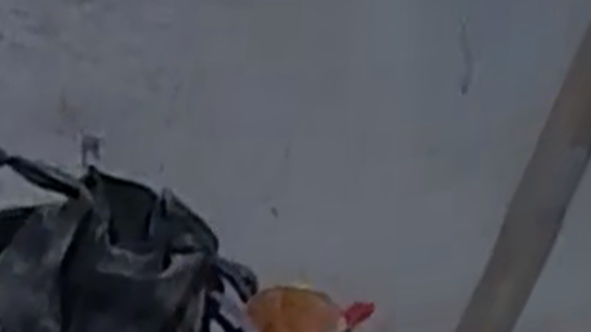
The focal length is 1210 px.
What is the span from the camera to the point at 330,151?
3.935ft

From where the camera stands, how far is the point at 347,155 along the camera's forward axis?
120.8 centimetres

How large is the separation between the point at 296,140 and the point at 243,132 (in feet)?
0.19

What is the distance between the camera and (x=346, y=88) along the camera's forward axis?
1.10 m

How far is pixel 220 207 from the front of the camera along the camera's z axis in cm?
125.4

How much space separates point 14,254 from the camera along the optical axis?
3.152ft

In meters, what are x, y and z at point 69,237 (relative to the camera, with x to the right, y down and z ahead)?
(-0.173, 0.055, 0.919)

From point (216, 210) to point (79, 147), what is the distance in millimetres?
215

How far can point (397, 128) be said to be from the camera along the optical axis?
1.18 meters

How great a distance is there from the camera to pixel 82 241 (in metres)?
0.92

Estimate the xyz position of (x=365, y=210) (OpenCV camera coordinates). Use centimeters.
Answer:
(7.5, 4.8, 130.3)

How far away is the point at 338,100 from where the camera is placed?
3.678ft

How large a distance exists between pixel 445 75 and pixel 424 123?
0.250 feet

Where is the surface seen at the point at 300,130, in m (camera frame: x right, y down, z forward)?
(0.004, -0.033, 1.147)

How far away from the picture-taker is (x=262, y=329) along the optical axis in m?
1.22

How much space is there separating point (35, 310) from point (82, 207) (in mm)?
103
